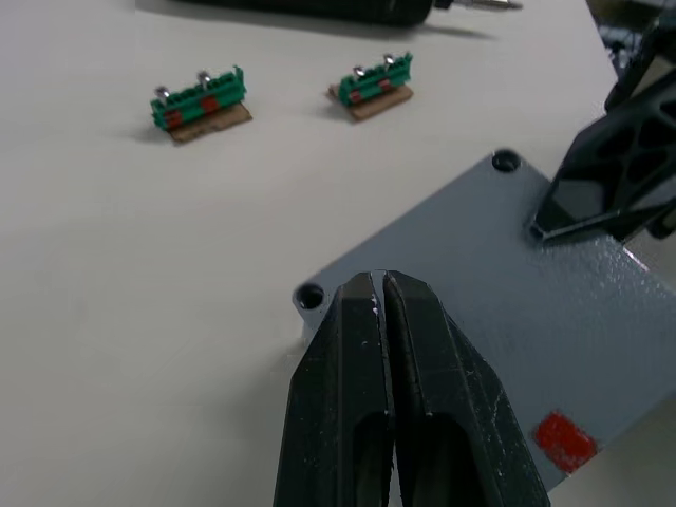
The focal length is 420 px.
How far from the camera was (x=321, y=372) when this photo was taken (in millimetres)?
67

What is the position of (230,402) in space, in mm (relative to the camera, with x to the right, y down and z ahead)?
(-36, 51, 140)

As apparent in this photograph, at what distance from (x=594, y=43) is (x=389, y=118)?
21.9 cm

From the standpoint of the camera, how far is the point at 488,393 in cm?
6.3

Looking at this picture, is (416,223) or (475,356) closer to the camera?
(475,356)

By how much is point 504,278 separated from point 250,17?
0.238 meters

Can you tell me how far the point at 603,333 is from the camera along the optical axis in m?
0.099

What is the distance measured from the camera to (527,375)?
3.86 inches

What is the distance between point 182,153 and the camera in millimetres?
198

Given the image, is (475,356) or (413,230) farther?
(413,230)

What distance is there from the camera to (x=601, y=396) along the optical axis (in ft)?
0.309

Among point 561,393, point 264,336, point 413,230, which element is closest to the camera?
point 561,393

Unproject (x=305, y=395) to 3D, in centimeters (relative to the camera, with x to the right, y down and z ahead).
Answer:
(-0.5, 2.2, 6.3)

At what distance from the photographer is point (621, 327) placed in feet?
0.325

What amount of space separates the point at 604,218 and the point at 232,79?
0.174m

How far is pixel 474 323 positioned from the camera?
10.4cm

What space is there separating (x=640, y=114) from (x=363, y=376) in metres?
0.103

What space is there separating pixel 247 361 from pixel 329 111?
14.6 centimetres

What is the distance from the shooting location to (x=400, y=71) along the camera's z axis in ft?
0.759

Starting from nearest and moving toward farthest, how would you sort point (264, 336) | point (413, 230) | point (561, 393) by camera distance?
point (561, 393) < point (413, 230) < point (264, 336)

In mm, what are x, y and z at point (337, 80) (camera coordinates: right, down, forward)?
(0, -102, 244)

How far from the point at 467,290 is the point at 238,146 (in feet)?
0.470

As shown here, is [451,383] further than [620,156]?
No
